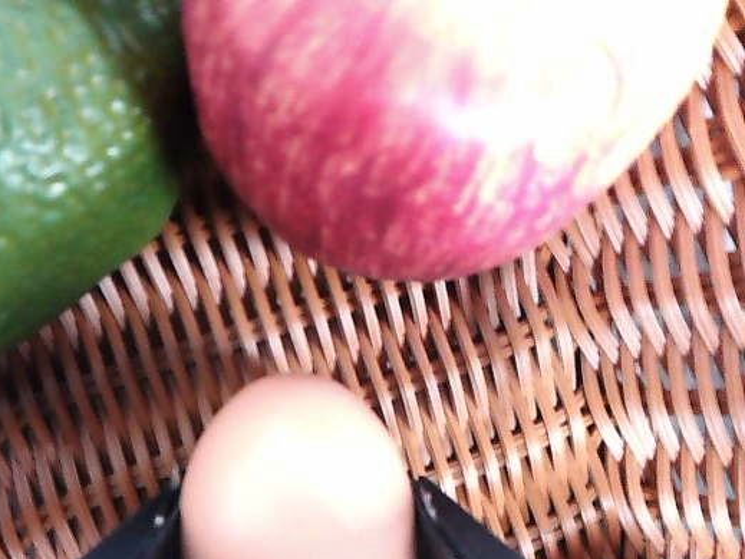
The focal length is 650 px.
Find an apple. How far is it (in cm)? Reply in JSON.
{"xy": [415, 140], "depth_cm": 7.2}
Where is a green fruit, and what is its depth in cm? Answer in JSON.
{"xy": [6, 132], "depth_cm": 8.5}
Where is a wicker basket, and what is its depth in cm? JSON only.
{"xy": [561, 384], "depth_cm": 14.4}
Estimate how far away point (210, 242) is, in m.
0.138
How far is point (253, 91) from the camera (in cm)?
7.6
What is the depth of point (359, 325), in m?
0.142
